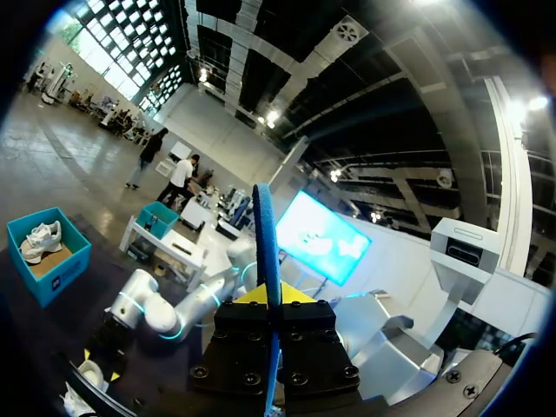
Question: Camera-to-spot at pixel 222,198 range in meters? Roughly is fine. Answer in JSON.
Answer: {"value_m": 6.2}

Question: Say which is nearer to the lens: the spot at pixel 141,328 or the spot at pixel 273,166. Answer in JSON.
Answer: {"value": "spot at pixel 141,328"}

Question: How much further from the camera does the spot at pixel 234,141 appear to be than the spot at pixel 285,248 in meters? Roughly is fine. Answer in JSON.
Answer: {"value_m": 5.4}

Question: camera to the spot at pixel 370,209 distance pls
[meters] Roughly is fine. Answer in JSON.
Answer: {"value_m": 7.2}

Question: Camera-to-spot at pixel 317,237 range in meters? Roughly is fine. Answer in JSON.
Answer: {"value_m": 1.9}

